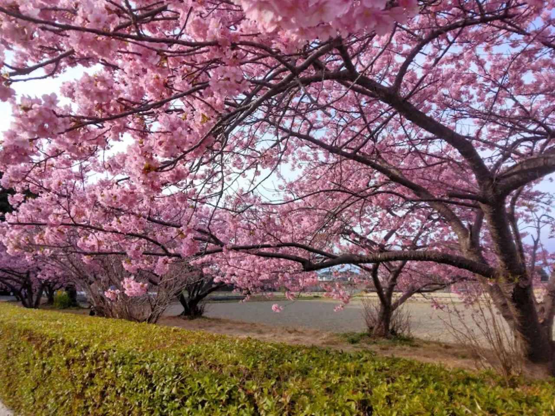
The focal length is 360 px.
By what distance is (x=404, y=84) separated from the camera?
6.35 metres

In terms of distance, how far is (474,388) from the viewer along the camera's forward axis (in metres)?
2.12

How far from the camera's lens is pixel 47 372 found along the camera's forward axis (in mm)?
3988

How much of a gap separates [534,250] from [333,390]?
15.2 ft

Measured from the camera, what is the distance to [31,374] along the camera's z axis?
4.22 meters

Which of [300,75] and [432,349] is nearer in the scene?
[300,75]

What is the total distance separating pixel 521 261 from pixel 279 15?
15.7ft

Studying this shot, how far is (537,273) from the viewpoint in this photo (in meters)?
7.80

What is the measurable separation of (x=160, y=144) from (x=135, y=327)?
3059mm

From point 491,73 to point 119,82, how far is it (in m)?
6.11

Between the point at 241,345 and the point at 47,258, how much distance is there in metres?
8.49

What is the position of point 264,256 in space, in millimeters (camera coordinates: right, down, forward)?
(-149, 564, 4215)

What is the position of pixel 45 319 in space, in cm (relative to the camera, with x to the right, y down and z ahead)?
(-376, 180, 586)

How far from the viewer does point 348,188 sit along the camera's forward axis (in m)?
7.53

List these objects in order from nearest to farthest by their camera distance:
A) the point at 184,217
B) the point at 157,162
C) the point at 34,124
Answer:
the point at 34,124 < the point at 157,162 < the point at 184,217

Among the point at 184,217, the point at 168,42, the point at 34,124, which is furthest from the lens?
the point at 184,217

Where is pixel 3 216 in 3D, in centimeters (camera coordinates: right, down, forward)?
(-1259, 39, 1662)

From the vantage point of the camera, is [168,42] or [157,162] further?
[157,162]

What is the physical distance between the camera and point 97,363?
3.33m

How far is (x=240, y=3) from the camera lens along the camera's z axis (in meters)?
1.13

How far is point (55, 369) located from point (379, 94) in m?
4.42

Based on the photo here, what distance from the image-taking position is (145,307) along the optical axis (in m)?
9.27

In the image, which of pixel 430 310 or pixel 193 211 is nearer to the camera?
pixel 193 211
